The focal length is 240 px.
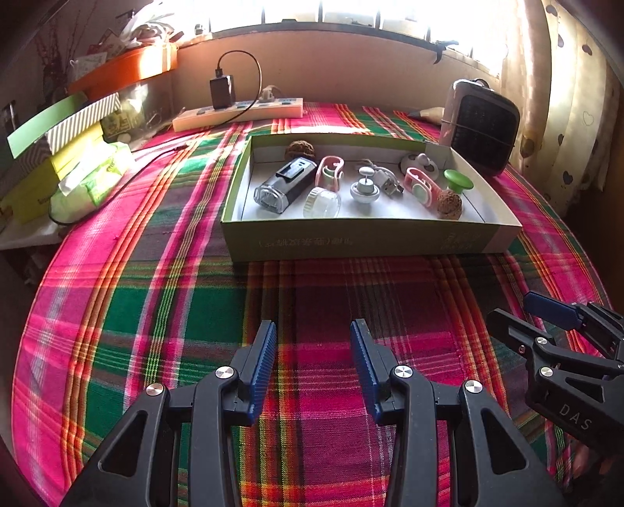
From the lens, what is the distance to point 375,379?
0.247ft

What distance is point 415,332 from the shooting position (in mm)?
131

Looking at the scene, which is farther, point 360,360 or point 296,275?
point 296,275

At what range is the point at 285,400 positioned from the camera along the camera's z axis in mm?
106

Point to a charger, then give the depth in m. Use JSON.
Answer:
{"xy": [222, 91], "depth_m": 0.335}

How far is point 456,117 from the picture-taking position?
234mm

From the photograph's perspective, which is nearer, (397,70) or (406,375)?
(406,375)

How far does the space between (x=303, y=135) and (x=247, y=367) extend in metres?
0.226

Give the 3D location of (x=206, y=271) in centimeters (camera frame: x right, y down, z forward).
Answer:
(-7.3, 0.4, 15.4)

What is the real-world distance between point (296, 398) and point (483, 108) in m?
0.374

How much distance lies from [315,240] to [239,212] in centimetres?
7.1

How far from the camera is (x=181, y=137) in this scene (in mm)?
335

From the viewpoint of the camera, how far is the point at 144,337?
121mm

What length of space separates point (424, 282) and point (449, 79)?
0.642 m

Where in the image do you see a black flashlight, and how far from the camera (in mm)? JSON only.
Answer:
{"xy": [287, 185], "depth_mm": 184}

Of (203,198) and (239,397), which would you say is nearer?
(239,397)

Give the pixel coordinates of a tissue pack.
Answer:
(90, 179)

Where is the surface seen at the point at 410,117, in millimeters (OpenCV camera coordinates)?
(225, -336, 441)

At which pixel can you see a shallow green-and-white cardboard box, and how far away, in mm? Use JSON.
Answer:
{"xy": [363, 242], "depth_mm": 152}

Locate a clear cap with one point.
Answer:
[322,203]

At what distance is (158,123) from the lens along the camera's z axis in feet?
1.378

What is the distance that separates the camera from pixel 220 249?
0.167 metres
